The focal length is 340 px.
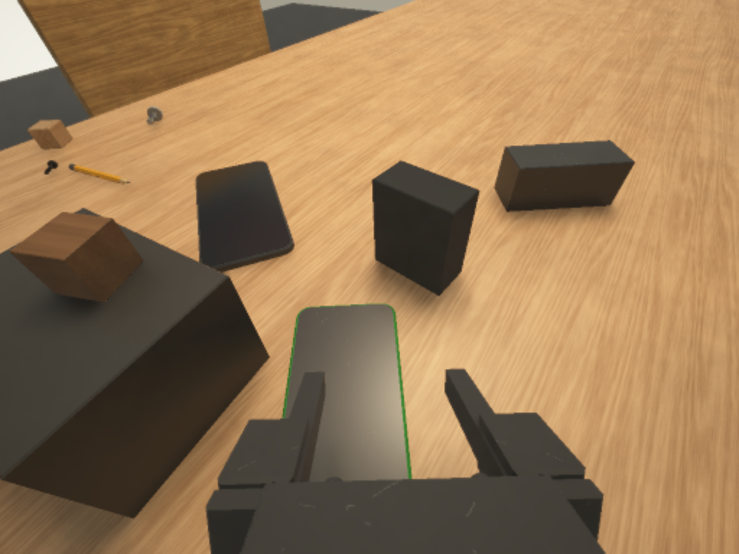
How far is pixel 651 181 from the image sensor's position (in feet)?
1.11

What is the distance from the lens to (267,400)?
20.3 centimetres

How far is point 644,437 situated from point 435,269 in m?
0.14

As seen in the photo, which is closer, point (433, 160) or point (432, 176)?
point (432, 176)

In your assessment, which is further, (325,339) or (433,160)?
(433,160)

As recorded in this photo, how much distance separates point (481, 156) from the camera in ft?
1.26

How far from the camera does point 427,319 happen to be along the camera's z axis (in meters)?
0.24

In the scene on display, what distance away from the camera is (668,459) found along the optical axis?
174mm

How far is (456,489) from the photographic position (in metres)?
0.07

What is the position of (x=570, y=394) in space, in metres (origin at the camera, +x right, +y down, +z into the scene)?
(0.116, 0.068, 0.198)

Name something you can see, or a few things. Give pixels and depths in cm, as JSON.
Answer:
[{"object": "bolt", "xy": [153, 114], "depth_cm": 47.1}, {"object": "phone", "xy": [354, 391], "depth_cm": 19.6}, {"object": "pencil", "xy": [98, 175], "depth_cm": 37.9}, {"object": "block", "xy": [80, 256], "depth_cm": 14.2}, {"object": "box", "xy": [422, 224], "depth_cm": 21.8}]

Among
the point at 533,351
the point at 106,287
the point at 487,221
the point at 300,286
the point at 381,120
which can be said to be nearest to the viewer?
the point at 106,287

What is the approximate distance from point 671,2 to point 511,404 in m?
1.22

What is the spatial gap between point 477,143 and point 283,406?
1.176 ft

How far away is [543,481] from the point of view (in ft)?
0.25

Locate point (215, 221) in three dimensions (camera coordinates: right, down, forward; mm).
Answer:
(-138, -50, 309)

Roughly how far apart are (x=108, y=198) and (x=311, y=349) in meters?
0.30

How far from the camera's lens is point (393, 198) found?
0.726 feet
